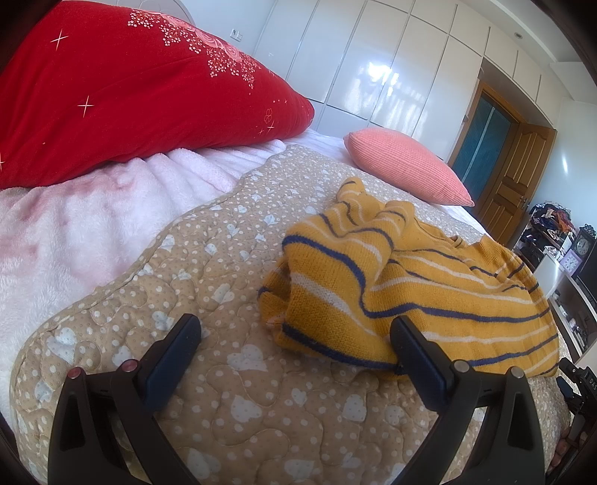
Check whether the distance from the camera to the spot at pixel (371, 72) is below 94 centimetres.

No.

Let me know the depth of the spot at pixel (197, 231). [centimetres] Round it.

Depth: 17 centimetres.

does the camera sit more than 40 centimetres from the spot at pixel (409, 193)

Yes.

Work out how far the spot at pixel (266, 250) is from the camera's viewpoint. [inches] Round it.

7 inches.

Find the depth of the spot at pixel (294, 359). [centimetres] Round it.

11 centimetres from the camera.

